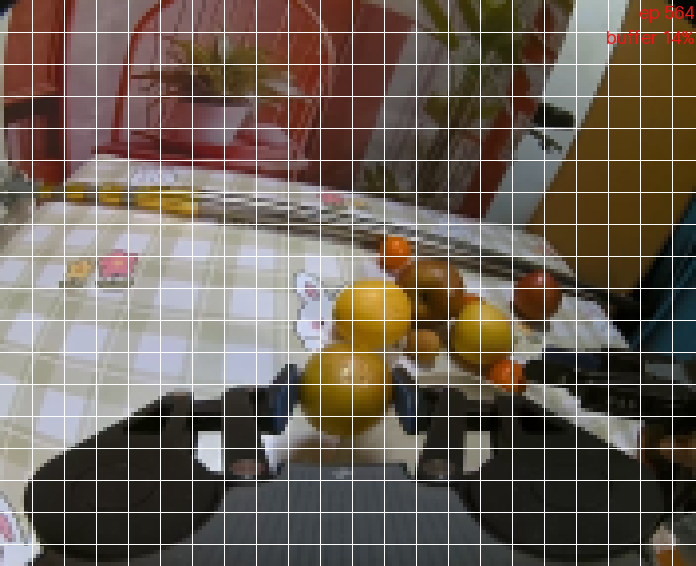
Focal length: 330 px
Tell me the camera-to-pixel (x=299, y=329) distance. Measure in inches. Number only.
10.3
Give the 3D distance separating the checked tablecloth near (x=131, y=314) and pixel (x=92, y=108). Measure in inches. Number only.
21.0
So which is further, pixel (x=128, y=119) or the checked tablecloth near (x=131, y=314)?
pixel (x=128, y=119)
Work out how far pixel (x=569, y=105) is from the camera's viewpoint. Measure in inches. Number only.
33.9
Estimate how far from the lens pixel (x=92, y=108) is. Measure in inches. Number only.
16.4
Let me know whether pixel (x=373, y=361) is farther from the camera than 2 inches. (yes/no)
yes
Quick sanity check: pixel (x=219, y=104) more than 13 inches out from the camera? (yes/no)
yes
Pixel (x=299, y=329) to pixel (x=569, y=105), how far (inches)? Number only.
52.4
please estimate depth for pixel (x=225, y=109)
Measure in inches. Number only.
20.4
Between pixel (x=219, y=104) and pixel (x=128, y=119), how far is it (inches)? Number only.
7.5
